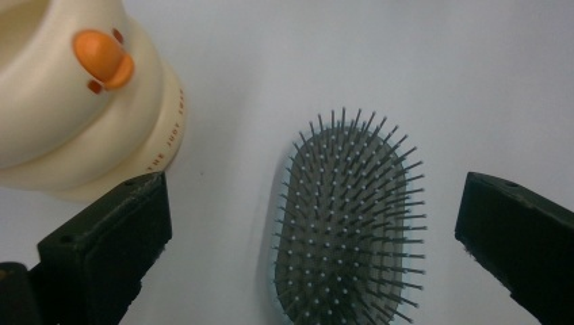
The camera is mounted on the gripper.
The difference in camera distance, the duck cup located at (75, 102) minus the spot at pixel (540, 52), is -9.3 centimeters.
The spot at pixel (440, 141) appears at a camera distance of 18.4 centimeters.
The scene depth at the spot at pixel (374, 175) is 14.9 centimeters.
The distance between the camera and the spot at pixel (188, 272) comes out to 16.9 centimeters.
